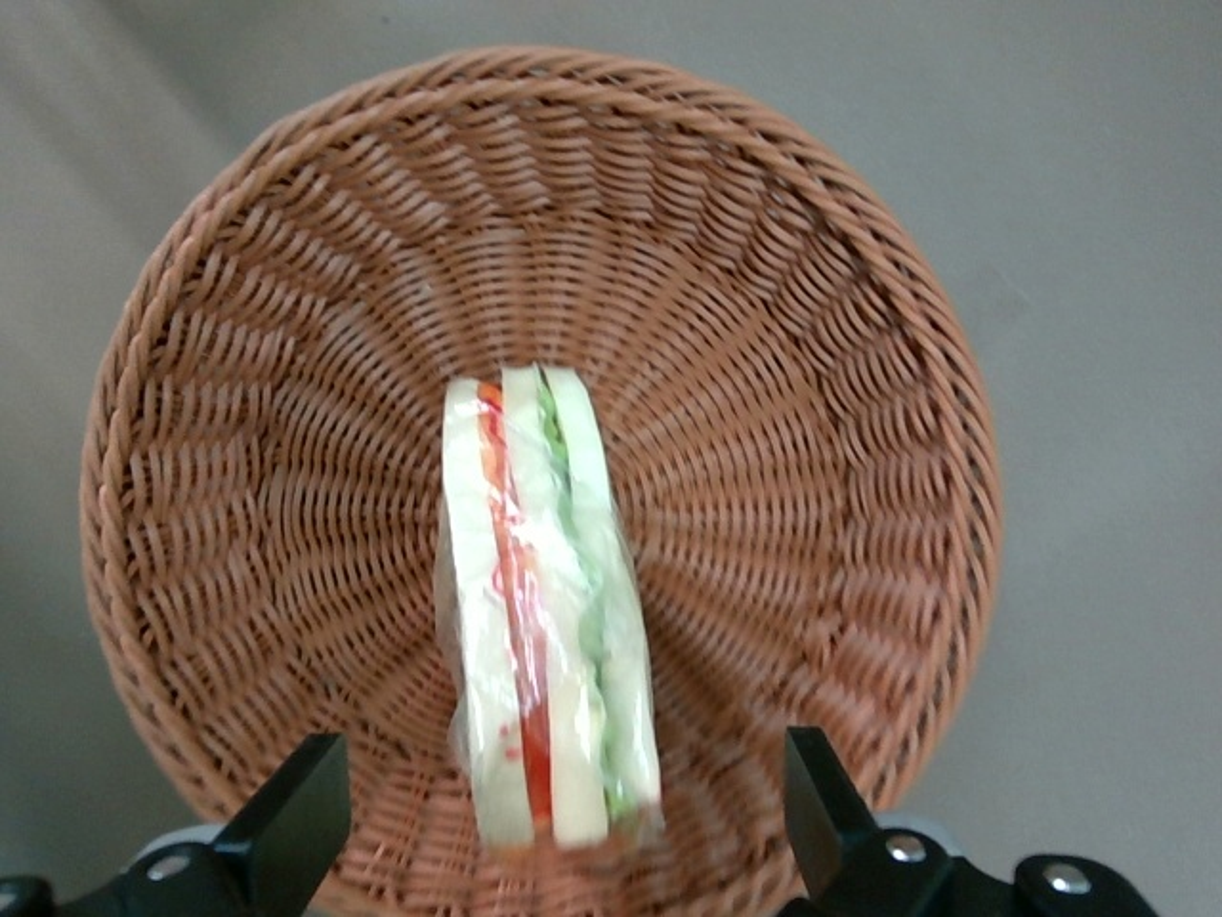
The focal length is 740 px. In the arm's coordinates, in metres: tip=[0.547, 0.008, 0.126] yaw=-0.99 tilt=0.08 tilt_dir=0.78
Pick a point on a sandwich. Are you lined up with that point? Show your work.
Sandwich: at (545, 623)
Spot straight below the gripper: (570, 664)
Gap right in the picture ≈ -0.008 m
Gap up in the picture ≈ 0.009 m
Picture right, in the arm's axes = (cos(yaw), sin(yaw)) = (cos(-0.99), sin(-0.99)) = (0.549, -0.836)
Picture up, in the arm's axes = (-sin(yaw), cos(yaw)) = (0.836, 0.549)
Move = gap right × picture right + gap up × picture up = -0.008 × (0.549, -0.836) + 0.009 × (0.836, 0.549) = (0.003, 0.012) m
New position = tip + move = (0.547, 0.008) + (0.003, 0.012) = (0.550, 0.020) m
Distance to move = √(0.003² + 0.012²) = 0.012 m
Lined up (within 0.02 m)? 0.012 < 0.02, so yes
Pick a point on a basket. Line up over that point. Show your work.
Basket: at (802, 287)
Spot straight below the gripper: (570, 664)
Gap right in the picture ≈ 0.076 m
Gap up in the picture ≈ 0.106 m
Picture right, in the arm's axes = (cos(yaw), sin(yaw)) = (cos(-0.99), sin(-0.99)) = (0.549, -0.836)
Picture up, in the arm's axes = (-sin(yaw), cos(yaw)) = (0.836, 0.549)
Move = gap right × picture right + gap up × picture up = 0.076 × (0.549, -0.836) + 0.106 × (0.836, 0.549) = (0.130, -0.005) m
New position = tip + move = (0.547, 0.008) + (0.130, -0.005) = (0.677, 0.003) m
Distance to move = √(0.130² + (-0.005)²) = 0.130 m
Lined up to begin with (within 0.02 m)? 0.130 ≥ 0.02, so no
